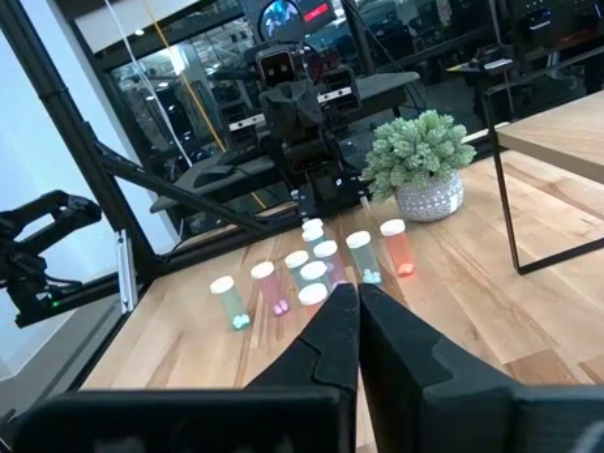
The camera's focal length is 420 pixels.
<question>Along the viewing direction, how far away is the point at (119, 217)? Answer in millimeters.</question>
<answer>about 749 millimetres</answer>
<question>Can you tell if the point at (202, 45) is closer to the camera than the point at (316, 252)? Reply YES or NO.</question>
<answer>NO</answer>
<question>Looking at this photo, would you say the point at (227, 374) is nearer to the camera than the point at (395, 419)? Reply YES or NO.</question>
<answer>NO</answer>
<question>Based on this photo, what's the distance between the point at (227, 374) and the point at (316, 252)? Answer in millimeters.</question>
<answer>about 157 millimetres</answer>
